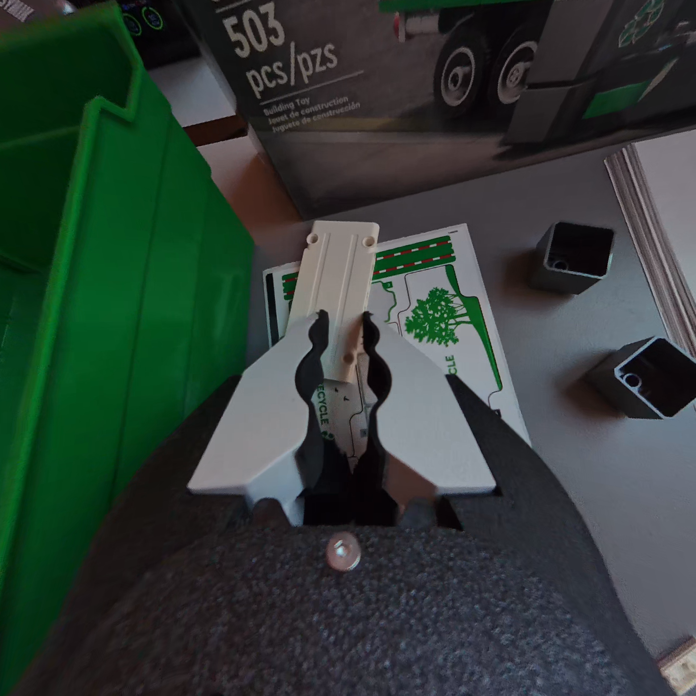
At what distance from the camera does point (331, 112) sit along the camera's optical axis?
4.63 inches

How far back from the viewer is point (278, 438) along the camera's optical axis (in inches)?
2.92

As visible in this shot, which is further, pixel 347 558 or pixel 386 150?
pixel 386 150

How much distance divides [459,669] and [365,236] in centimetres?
16.0

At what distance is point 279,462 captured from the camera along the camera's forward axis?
0.068 m

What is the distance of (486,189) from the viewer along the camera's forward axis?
0.521ft

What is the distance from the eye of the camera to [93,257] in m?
0.079

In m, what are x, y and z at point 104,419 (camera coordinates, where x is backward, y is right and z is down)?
(-0.081, -0.068, 0.020)

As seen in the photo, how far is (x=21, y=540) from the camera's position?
6.3 cm

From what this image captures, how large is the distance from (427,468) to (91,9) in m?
0.156

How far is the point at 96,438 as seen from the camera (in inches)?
3.12

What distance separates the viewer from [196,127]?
0.215 meters

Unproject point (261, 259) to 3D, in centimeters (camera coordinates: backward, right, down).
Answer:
(-17.9, -5.3, -5.4)

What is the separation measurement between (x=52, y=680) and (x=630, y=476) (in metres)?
0.175

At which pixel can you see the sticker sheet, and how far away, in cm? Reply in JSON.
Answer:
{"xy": [433, 320], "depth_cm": 15.0}

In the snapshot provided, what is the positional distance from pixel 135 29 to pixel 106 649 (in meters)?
0.346

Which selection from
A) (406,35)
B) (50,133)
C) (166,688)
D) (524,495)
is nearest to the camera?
(166,688)

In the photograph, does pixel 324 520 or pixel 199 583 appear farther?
pixel 324 520

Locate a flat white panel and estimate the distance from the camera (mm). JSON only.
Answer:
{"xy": [336, 280], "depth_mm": 158}
